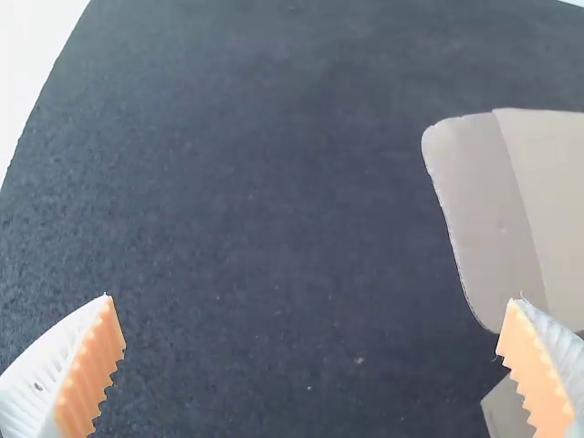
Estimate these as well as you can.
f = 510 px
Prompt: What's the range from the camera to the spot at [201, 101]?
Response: ~17.3 inches

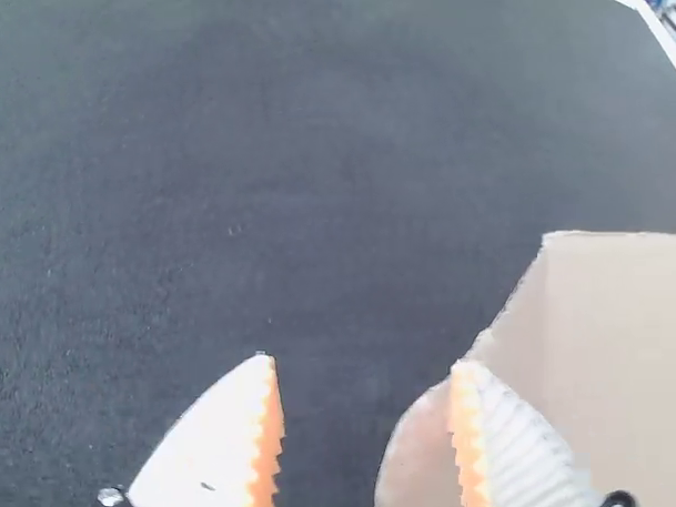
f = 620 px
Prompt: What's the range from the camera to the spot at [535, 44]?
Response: ~20.9 inches

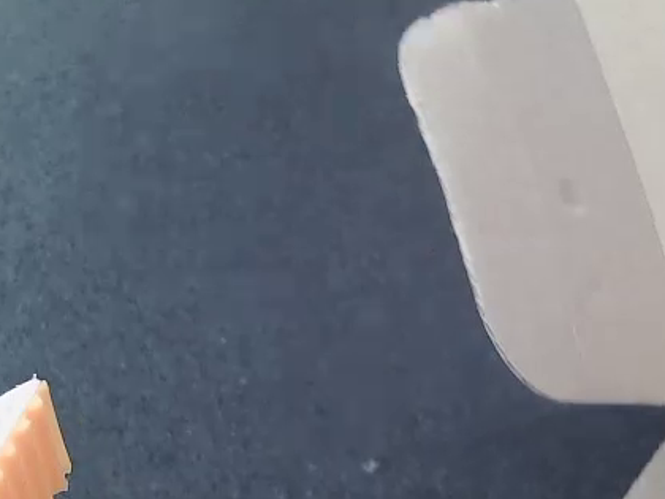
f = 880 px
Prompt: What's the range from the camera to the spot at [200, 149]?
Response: ~15.1 inches

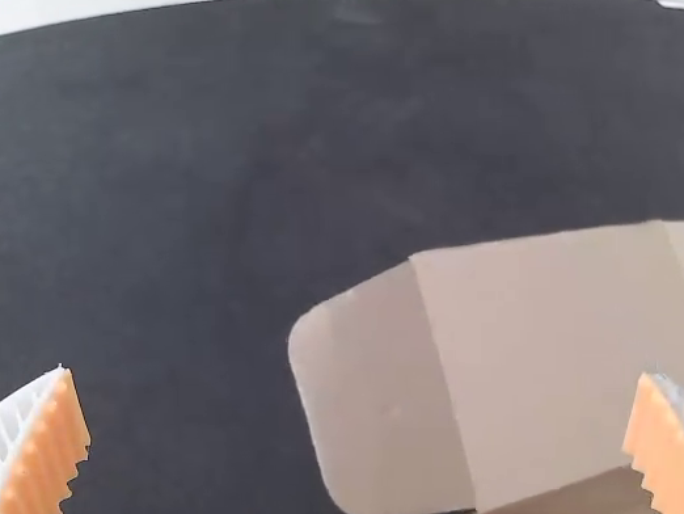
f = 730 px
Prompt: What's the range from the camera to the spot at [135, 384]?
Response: ~17.1 inches

